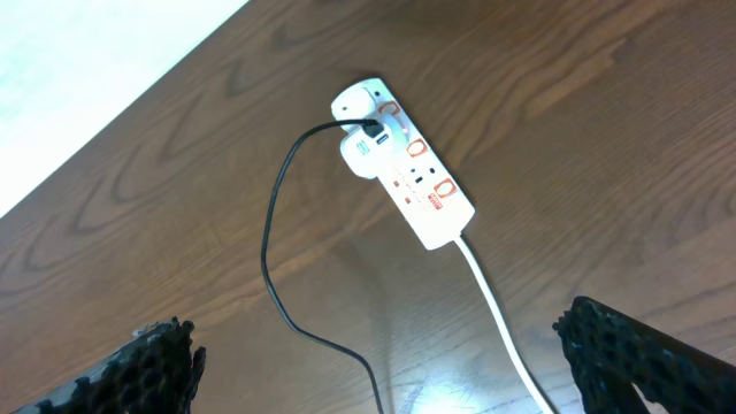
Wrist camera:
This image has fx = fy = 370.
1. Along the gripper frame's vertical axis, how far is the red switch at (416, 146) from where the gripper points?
0.040 m down
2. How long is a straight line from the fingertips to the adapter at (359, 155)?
0.306 m
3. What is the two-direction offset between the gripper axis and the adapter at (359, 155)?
0.008 m left, 0.043 m down
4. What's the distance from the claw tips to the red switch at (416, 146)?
0.333 m
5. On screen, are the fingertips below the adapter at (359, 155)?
yes
